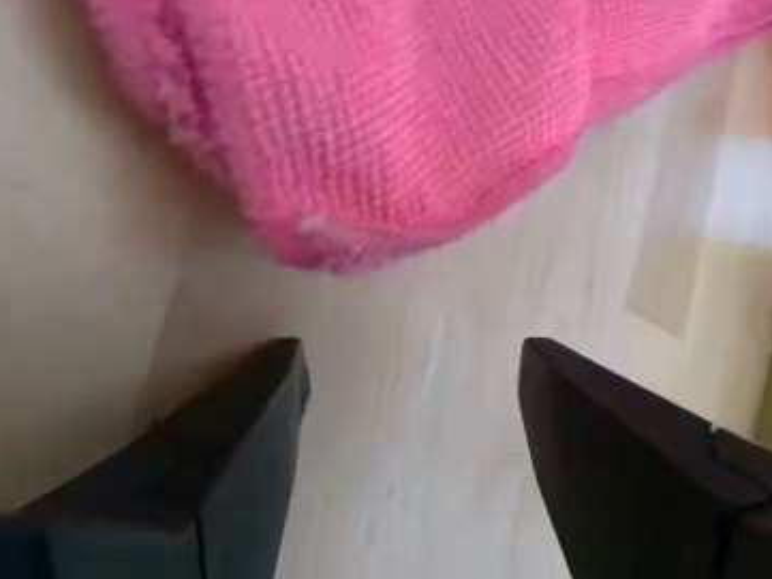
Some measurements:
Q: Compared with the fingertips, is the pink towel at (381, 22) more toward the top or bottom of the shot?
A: top
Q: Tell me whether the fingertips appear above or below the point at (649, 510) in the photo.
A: above
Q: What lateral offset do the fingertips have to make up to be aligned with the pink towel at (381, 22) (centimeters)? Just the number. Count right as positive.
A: -0.5
